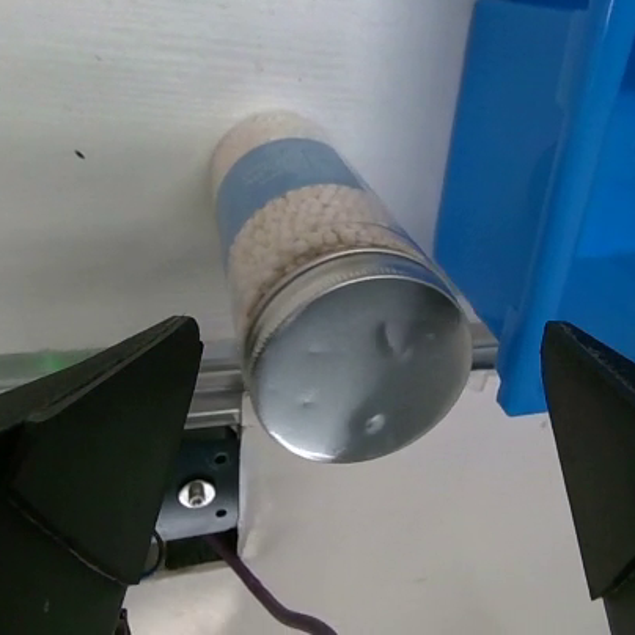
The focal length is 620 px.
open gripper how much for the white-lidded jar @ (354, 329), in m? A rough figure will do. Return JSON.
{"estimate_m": 0.05}
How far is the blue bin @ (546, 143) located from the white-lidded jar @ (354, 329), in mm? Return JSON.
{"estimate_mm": 109}
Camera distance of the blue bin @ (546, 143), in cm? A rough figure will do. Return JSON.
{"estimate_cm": 21}
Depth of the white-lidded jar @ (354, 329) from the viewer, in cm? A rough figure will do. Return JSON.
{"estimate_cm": 14}
